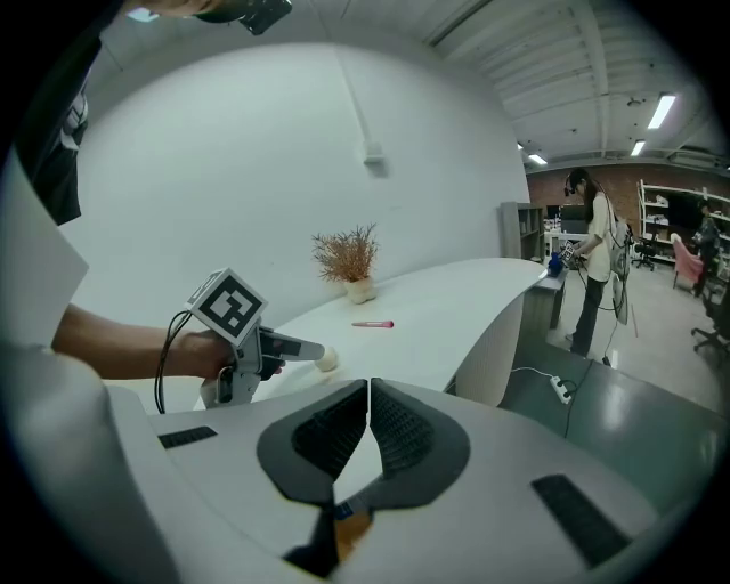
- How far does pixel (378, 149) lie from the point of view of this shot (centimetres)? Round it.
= 63
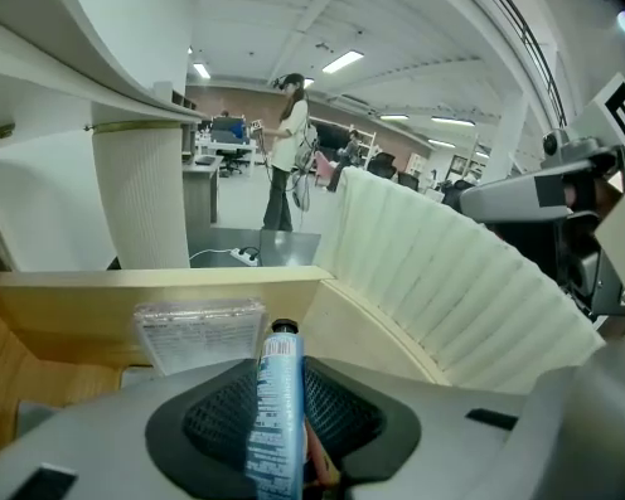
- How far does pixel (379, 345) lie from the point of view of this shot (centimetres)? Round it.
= 11
